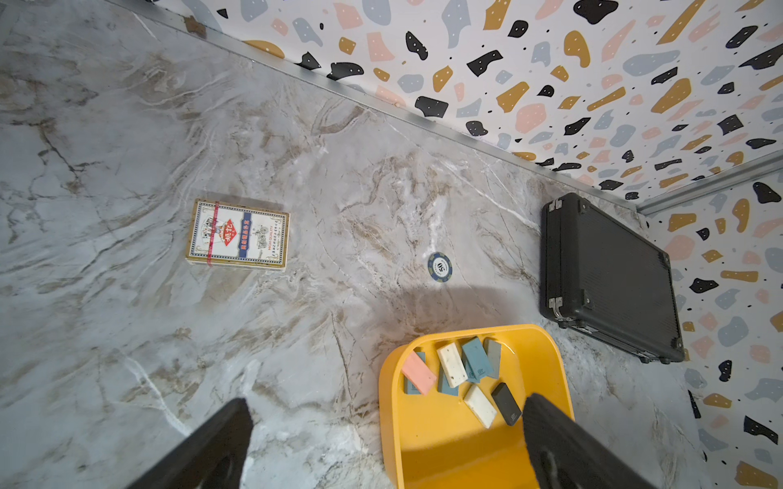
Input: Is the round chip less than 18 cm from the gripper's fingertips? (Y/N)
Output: N.
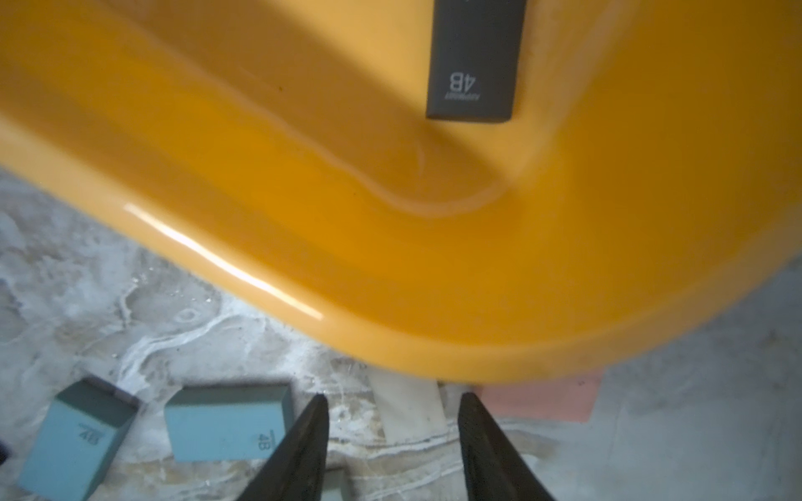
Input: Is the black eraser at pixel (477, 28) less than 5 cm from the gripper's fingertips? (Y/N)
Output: N.
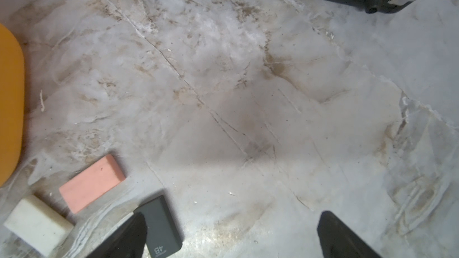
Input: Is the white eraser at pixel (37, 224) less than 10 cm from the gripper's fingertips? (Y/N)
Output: N.
